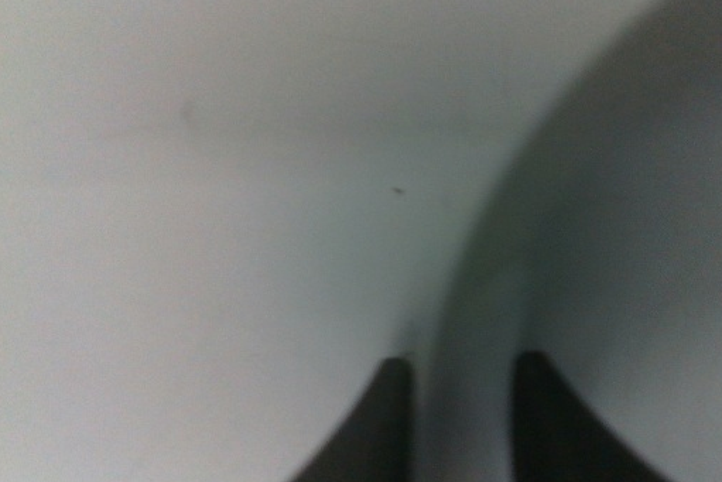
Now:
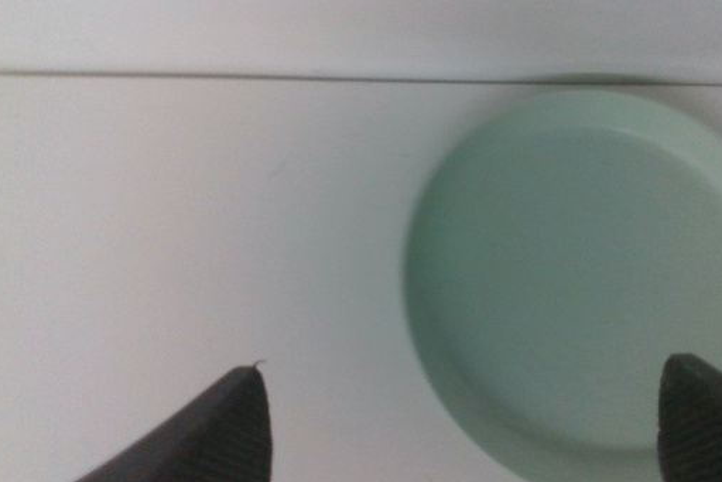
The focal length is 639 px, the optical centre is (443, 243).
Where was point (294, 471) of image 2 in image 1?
out of view
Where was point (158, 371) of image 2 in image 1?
out of view
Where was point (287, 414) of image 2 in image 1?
out of view
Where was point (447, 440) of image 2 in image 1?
out of view
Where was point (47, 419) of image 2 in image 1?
out of view
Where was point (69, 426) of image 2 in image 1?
out of view
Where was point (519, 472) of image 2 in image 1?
out of view
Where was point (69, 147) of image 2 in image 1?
out of view
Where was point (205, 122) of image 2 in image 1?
out of view
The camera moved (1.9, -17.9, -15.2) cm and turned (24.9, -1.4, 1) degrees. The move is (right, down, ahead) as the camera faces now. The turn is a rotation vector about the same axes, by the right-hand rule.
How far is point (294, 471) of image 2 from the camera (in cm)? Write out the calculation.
Same point in image 1: out of view, so can't triangulate
Depth ≈ 28.7 cm
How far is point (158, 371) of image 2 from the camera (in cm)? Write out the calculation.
Same point in image 1: out of view, so can't triangulate
Depth ≈ 29.5 cm
